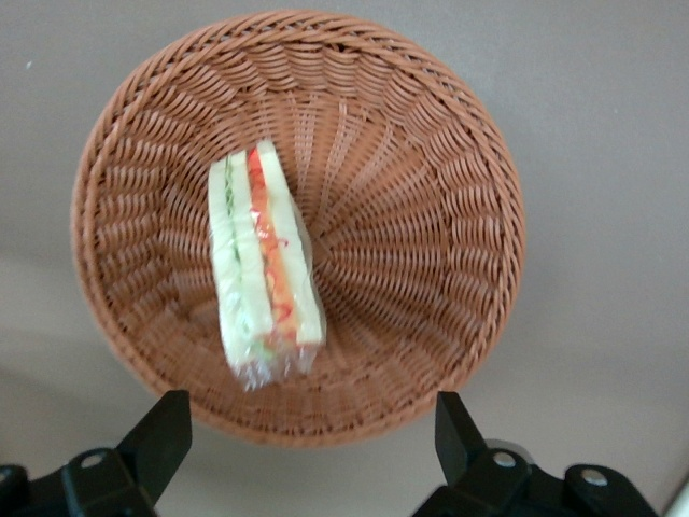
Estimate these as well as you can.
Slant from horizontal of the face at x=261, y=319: 49 deg
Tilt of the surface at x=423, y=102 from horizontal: 60 deg
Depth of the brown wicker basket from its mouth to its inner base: 4.6 cm
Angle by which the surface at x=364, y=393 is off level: 58 deg
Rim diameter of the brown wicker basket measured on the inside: 27.5 cm
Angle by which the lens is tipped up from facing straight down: 17 deg
